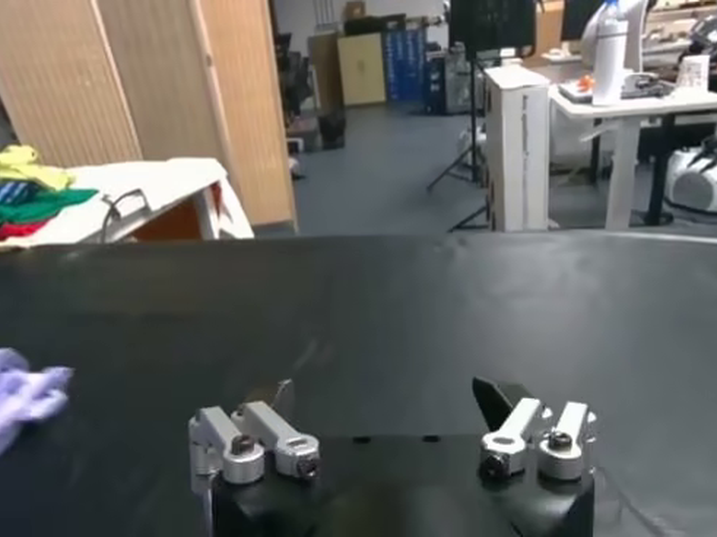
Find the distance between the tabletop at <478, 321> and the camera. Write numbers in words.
forty-three centimetres
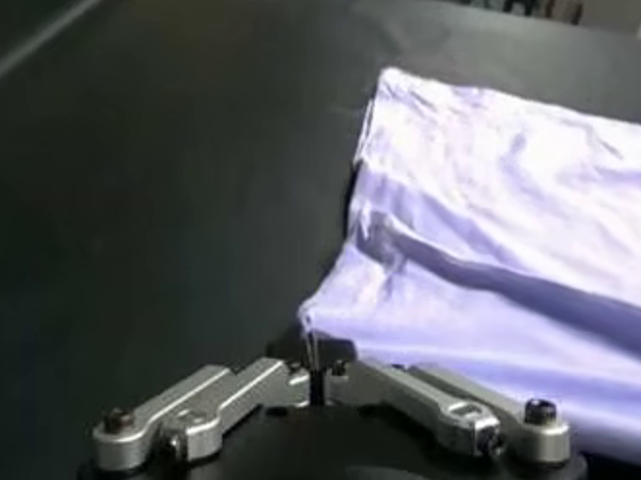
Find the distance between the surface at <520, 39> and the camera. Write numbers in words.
fifty-seven centimetres
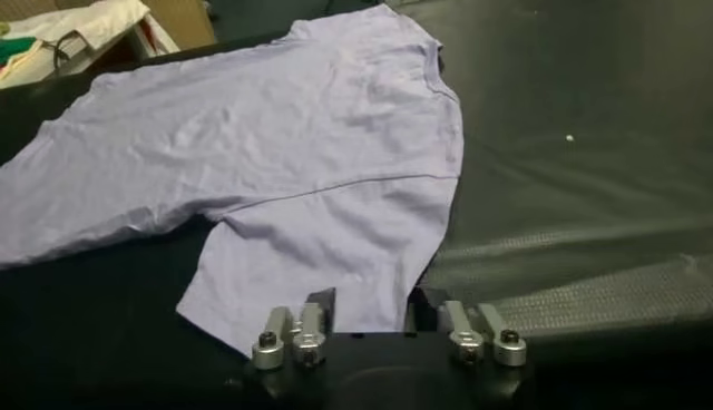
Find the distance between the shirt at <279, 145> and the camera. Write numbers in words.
thirty-seven centimetres
